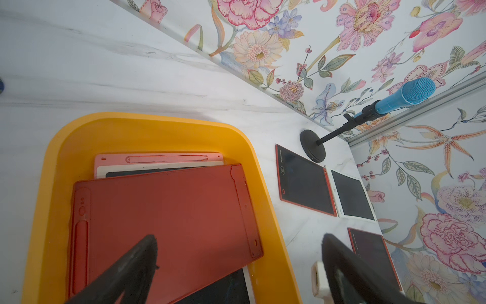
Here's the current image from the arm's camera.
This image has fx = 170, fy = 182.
In the photo, the red tablet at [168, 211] is found to the left of the gripper.
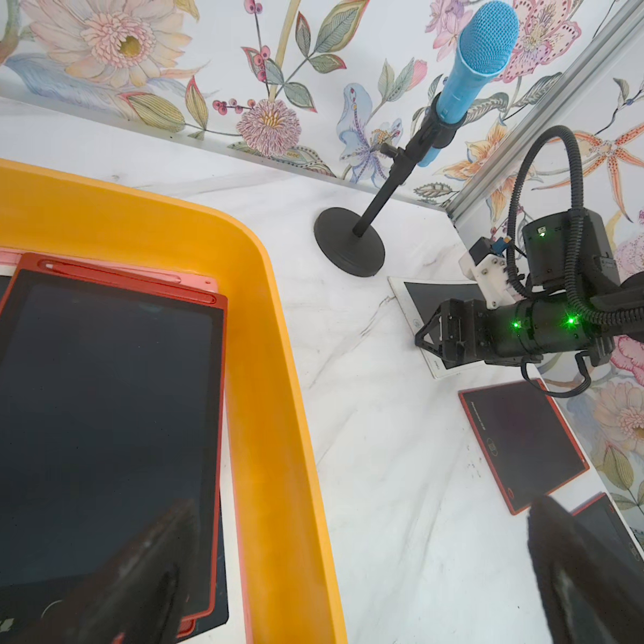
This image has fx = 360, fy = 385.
In the photo, the red-framed writing tablet at [78, 417] is found to the left of the gripper.
